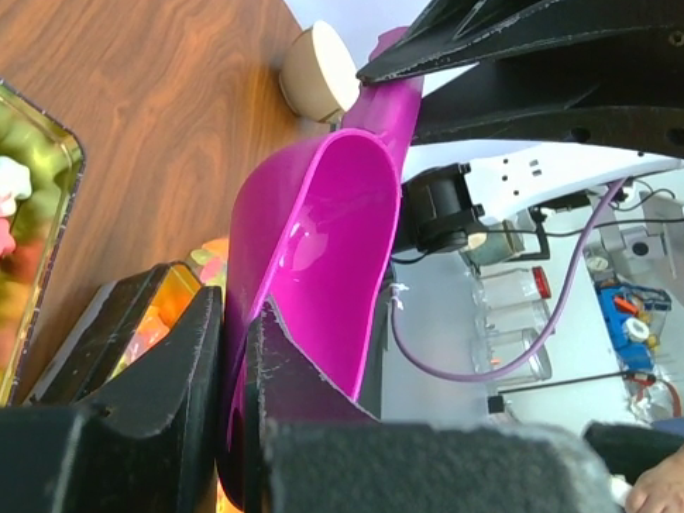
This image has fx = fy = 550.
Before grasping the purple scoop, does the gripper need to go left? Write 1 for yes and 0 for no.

0

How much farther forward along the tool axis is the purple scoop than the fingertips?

Roughly 5.0cm

